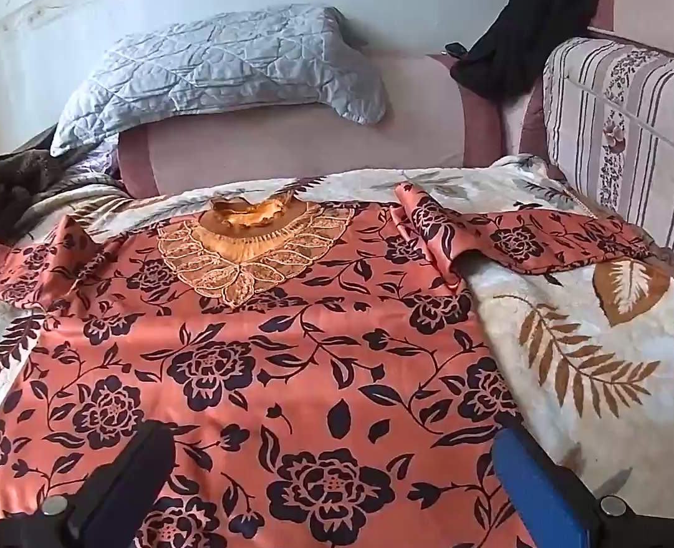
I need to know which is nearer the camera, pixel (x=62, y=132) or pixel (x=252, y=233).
pixel (x=252, y=233)

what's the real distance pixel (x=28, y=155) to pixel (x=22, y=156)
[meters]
0.017 m

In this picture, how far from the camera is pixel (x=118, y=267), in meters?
0.457 m

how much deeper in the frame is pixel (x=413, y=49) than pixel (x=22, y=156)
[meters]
0.247 m

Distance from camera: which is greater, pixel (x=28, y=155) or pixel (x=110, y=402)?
pixel (x=28, y=155)

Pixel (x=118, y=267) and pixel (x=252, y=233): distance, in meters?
0.191 m

